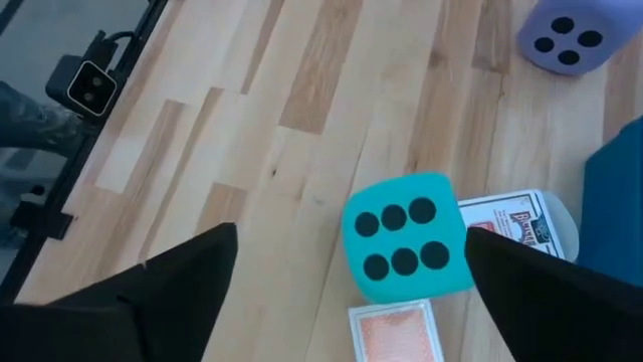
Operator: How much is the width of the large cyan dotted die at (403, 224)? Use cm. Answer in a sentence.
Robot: The width of the large cyan dotted die at (403, 224) is 7.7 centimeters.
